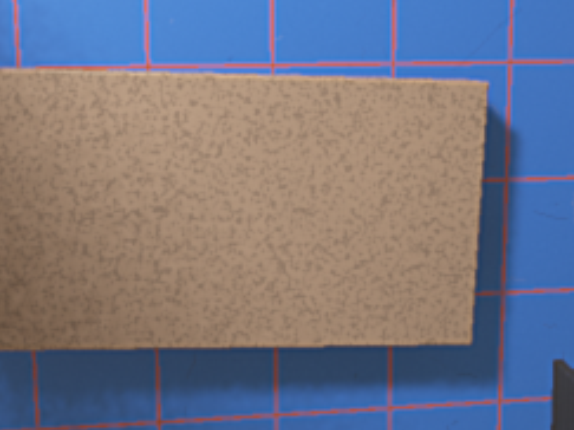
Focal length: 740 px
**Please give distance of the box at 213,209 from the spot at 544,348.**
They're about 0.156 meters apart.

**What is the direct line distance between the spot at 161,211 and the spot at 315,72?**
approx 0.079 meters

**What's the distance from my viewpoint to the spot at 376,93?**
Somewhere near 0.262 meters.

**What is the distance between the spot at 376,93 and the spot at 277,230, measured point to point?**
0.061 meters

**nearer the camera? the box at 213,209 or the spot at 544,348**
The box at 213,209 is closer to the camera.

